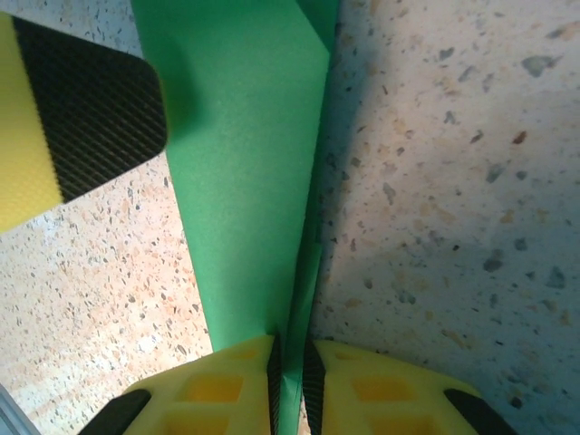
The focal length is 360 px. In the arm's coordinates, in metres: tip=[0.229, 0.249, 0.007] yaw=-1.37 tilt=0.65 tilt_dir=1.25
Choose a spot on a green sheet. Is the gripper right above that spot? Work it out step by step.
Green sheet: at (240, 65)
Going straight down, the gripper lands at: (296, 352)
Offset right in the image ≈ -0.006 m
Offset up in the image ≈ 0.071 m
Image right, in the arm's axes = (cos(yaw), sin(yaw)) = (cos(-1.37), sin(-1.37)) = (0.199, -0.980)
Image up, in the arm's axes = (-sin(yaw), cos(yaw)) = (0.980, 0.199)
Move = offset right × image right + offset up × image up = -0.006 × (0.199, -0.980) + 0.071 × (0.980, 0.199) = (0.068, 0.020) m
New position = tip + move = (0.229, 0.249) + (0.068, 0.020) = (0.297, 0.269) m
Distance to move = √(0.068² + 0.020²) = 0.071 m
Lined up (within 0.02 m)? 0.071 ≥ 0.02, so no
